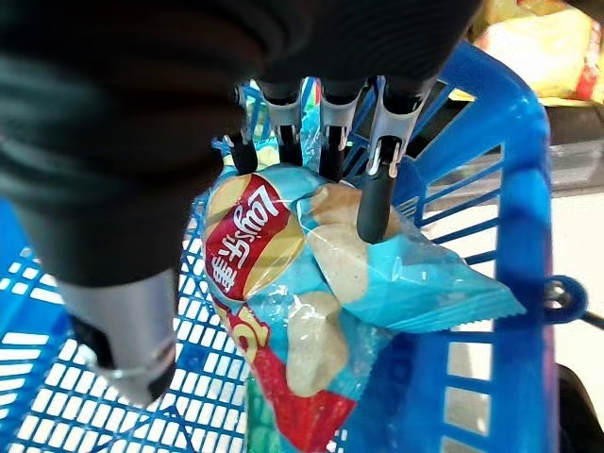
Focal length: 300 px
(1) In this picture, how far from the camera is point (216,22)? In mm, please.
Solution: 45 mm
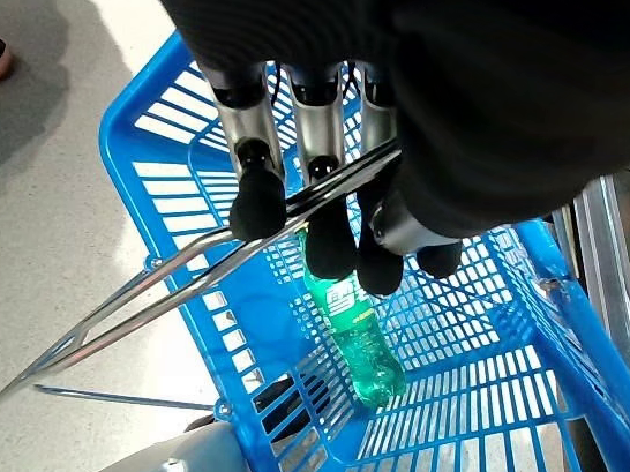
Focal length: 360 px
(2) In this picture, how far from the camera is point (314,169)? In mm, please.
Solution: 140 mm
